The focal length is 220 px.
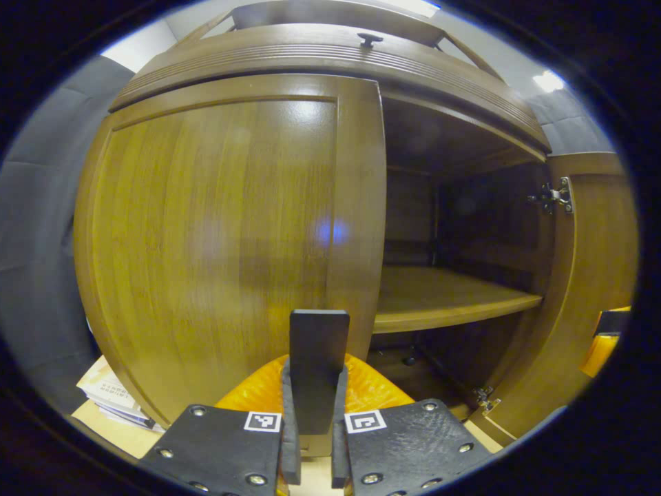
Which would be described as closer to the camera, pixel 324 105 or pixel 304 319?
pixel 304 319

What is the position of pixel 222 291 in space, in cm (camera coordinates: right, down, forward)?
(-7.9, 3.7, 14.5)

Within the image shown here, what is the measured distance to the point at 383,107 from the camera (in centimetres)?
17.7

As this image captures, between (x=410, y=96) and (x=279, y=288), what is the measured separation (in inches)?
9.12

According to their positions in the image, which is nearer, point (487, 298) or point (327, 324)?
point (327, 324)

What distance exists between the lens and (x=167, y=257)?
0.136 meters

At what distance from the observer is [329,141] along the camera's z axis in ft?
0.472

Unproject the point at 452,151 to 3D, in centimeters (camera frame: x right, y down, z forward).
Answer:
(19.5, -17.1, 27.7)

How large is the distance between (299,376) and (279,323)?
0.051 m

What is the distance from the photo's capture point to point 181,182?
0.132 m

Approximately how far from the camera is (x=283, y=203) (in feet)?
0.476

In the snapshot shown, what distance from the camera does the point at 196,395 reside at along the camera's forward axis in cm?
15.1

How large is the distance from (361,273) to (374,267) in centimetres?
1.1

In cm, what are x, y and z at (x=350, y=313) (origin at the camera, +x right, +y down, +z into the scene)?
(1.6, 5.5, 15.7)

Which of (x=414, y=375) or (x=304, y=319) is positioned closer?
(x=304, y=319)

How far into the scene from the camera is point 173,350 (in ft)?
0.470

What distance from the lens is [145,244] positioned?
13.2 cm

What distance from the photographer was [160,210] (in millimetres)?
131

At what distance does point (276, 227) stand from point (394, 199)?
0.466 m

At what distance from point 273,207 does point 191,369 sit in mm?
188

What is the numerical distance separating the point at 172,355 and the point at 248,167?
204 mm

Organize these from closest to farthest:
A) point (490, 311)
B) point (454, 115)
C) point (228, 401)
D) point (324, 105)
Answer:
point (228, 401) → point (324, 105) → point (454, 115) → point (490, 311)

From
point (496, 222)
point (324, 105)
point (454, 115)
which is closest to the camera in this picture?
point (324, 105)
